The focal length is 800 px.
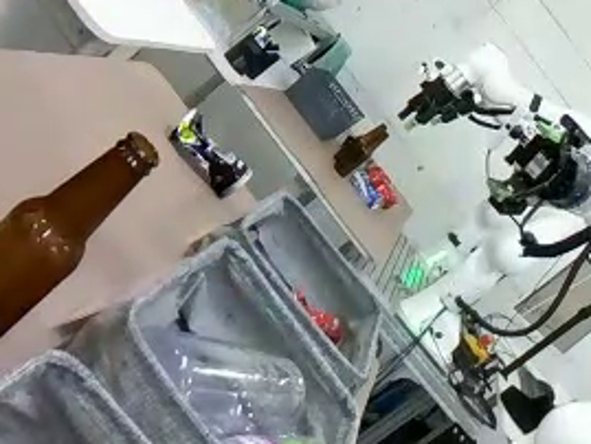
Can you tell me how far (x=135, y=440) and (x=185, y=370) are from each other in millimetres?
252

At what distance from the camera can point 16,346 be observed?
0.55 m

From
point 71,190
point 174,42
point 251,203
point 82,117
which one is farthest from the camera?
point 174,42

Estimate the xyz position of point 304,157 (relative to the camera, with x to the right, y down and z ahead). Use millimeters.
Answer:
(24, -191, 2350)

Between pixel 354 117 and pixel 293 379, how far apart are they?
6.925 feet

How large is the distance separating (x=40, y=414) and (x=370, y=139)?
7.735ft

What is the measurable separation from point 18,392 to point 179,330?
31.2 centimetres

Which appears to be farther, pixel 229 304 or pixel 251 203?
pixel 251 203

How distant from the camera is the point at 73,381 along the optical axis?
452 millimetres

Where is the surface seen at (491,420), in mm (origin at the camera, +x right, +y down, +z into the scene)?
(573, 595, 2267)

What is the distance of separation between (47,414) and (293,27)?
7.099 ft

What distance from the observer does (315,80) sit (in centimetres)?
267.3

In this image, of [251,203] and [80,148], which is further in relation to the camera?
[251,203]

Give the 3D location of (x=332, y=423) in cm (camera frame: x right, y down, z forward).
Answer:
(3.4, 19.7, 76.3)

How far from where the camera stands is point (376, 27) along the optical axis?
10.680ft

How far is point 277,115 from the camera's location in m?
2.40

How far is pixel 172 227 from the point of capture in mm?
909

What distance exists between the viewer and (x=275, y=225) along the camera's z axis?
1.11 m

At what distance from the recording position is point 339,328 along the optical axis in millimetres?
1073

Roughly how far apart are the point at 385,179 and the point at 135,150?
2613 mm

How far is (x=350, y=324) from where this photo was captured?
43.65 inches

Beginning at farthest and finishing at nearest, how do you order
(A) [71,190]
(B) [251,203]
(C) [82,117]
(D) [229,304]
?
(B) [251,203] → (C) [82,117] → (D) [229,304] → (A) [71,190]

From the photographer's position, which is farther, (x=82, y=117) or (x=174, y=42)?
(x=174, y=42)
